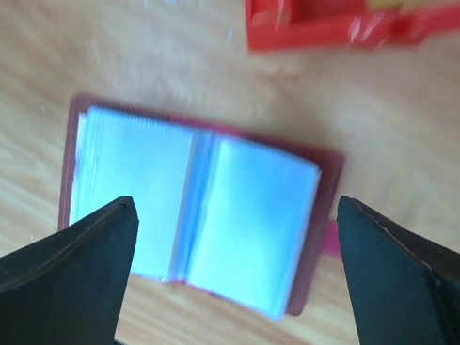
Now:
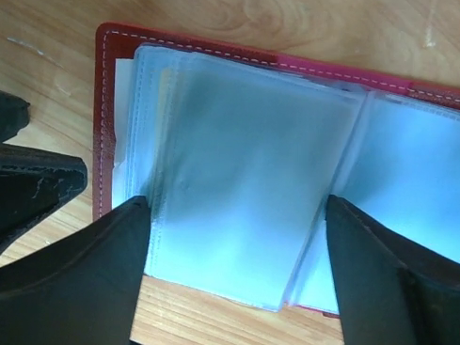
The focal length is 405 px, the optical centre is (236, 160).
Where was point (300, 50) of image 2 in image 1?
[188, 112]
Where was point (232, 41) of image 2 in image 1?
[151, 106]
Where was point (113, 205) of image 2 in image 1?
[74, 207]
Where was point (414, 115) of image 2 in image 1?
[251, 150]
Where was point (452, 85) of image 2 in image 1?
[276, 135]
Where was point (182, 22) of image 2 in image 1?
[123, 95]
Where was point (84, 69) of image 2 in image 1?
[65, 119]
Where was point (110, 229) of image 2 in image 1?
on the gripper
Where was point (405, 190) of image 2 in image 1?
[250, 196]
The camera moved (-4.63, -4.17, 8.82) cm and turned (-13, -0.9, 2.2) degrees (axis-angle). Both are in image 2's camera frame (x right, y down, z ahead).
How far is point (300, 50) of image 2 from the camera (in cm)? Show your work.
In image 1: (188, 112)
Lens distortion: small
With the camera's turn undone = (188, 112) rotated by (13, 0.9, -2.2) degrees = (188, 17)
Shift in x = 188 - 300 = -112 px
Pixels from centre = 188 - 236 = -48 px
Depth = (focal length × move right - pixels from centre × move ahead) / shift = (405 × (-4.63) - (-48) × 8.82) / (-112) = (-1875.15 - (-423.36)) / (-112) = -1451.79 / (-112) = 13.0 cm
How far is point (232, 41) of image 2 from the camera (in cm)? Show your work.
In image 1: (151, 106)
Lens distortion: small
With the camera's turn undone = (151, 106) rotated by (13, 0.9, -2.2) degrees = (149, 12)
Shift in x = 149 - 232 = -83 px
Pixels from centre = 149 - 236 = -87 px
Depth = (focal length × move right - pixels from centre × move ahead) / shift = (405 × (-4.63) - (-87) × 8.82) / (-83) = (-1875.15 - (-767.34)) / (-83) = -1107.81 / (-83) = 13.3 cm
